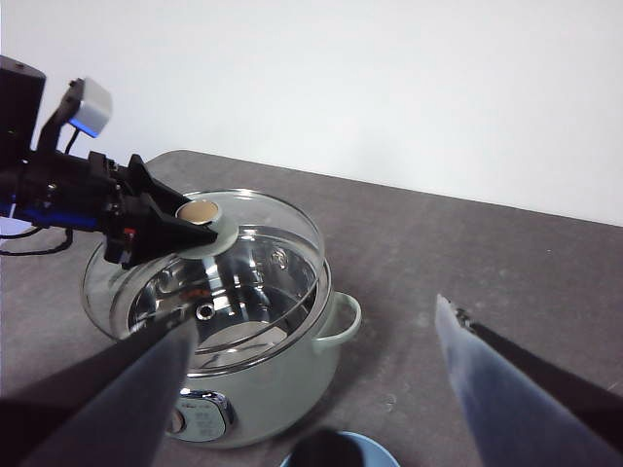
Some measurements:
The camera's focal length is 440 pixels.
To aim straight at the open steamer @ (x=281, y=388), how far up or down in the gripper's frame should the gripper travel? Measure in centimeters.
Shift 21.7 centimeters down to line up.
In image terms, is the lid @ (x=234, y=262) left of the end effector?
Yes.
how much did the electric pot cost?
i can't tell what it cost from a photo.
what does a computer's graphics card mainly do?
it handles the work of drawing images and video for the screen.
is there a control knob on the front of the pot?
yes, there's a round knob on the front near the bottom.
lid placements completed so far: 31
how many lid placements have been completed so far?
31 lid placements
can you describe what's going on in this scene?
a black robot gripper on the left is holding a clear lid by its knob, tilted over a pale electric pot with a shiny metal inside. the pot sits on a dark grey surface with a plain white wall behind it. something round and blue is partly visible at the bottom, and the blurry jaws of the camera's own gripper show at the edges.
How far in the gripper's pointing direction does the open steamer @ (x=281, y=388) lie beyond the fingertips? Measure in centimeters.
21.9 centimeters more.
